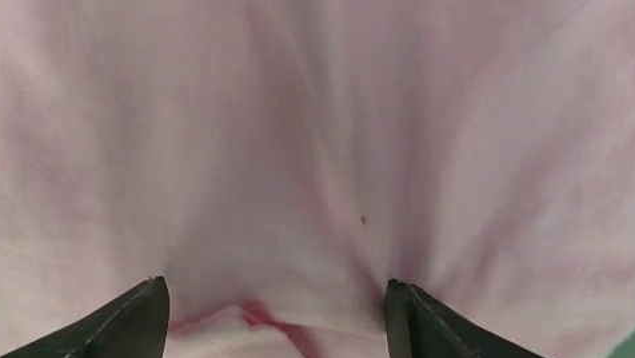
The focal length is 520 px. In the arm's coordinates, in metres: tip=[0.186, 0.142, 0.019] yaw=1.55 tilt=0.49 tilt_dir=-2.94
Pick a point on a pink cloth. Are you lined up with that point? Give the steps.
Pink cloth: at (283, 114)
Where the gripper would land: (278, 296)
Error right in the picture ≈ 0.000 m
Error up in the picture ≈ 0.051 m
Picture right, in the arm's axes = (cos(yaw), sin(yaw)) = (cos(1.55), sin(1.55)) = (0.021, 1.000)
Picture up, in the arm's axes = (-sin(yaw), cos(yaw)) = (-1.000, 0.021)
Move = error right · picture right + error up · picture up = 0.000 · (0.021, 1.000) + 0.051 · (-1.000, 0.021) = (-0.051, 0.001) m
New position = tip + move = (0.186, 0.142) + (-0.051, 0.001) = (0.135, 0.143) m
Length of the move = √((-0.051)² + 0.001²) = 0.051 m
Lined up (within 0.02 m)? 0.051 ≥ 0.02, so no
